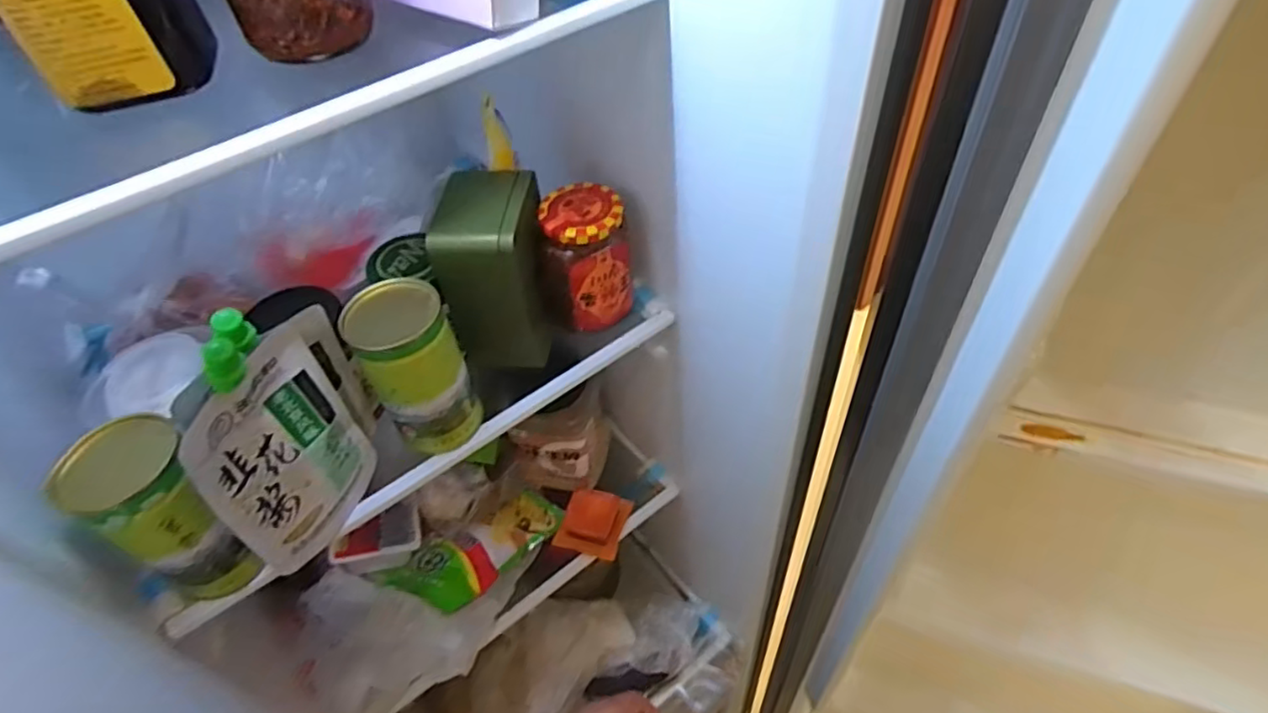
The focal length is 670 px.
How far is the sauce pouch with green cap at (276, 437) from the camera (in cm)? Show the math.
Opposite edges: (211, 393), (343, 525)
Physical size ≈ 11.5 cm
Size in pixels = √((343 - 211)² + (525 - 393)²) = 187 px
Distance = focal length · physical size / size in pixels = 670 · 11.5 / 187 = 41.2 cm
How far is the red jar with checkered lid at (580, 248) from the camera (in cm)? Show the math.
Opposite edges: (575, 183), (599, 331)
Physical size ≈ 12.2 cm
Size in pixels = √((599 - 575)² + (331 - 183)²) = 150 px
Distance = focal length · physical size / size in pixels = 670 · 12.2 / 150 = 54.5 cm
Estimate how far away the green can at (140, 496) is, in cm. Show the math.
Opposite edges: (102, 425), (214, 599)
Physical size ≈ 12.9 cm
Size in pixels = √((214 - 102)² + (599 - 425)²) = 207 px
Distance = focal length · physical size / size in pixels = 670 · 12.9 / 207 = 41.8 cm
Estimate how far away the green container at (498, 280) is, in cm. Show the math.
Opposite edges: (477, 169), (499, 368)
Physical size ≈ 15.7 cm
Size in pixels = √((499 - 477)² + (368 - 169)²) = 200 px
Distance = focal length · physical size / size in pixels = 670 · 15.7 / 200 = 52.6 cm
